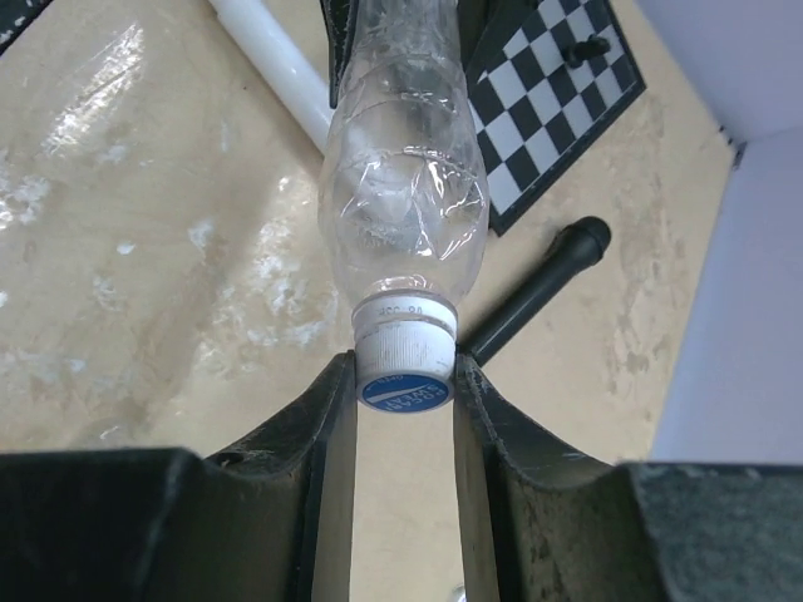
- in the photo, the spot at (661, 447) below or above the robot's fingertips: below
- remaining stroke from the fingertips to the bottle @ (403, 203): 34 mm
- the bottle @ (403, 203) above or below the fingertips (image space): above
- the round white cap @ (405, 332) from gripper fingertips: 20 mm
